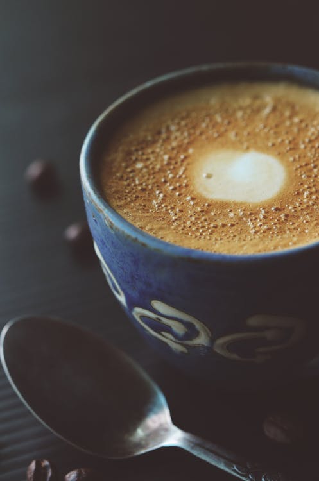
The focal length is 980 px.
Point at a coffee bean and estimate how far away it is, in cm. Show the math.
Pixel: (283, 428)
Edge pixels: (263, 423), (302, 433)
Size in the image = √((302 - 263)² + (433 - 423)²) = 40 px
Real size ≈ 1.1 cm
Depth = focal length · real size / size in the image = 980 · 1.1 / 40 = 26.9 cm
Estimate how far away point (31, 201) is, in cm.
34.5
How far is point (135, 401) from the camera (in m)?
0.269
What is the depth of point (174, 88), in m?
0.289
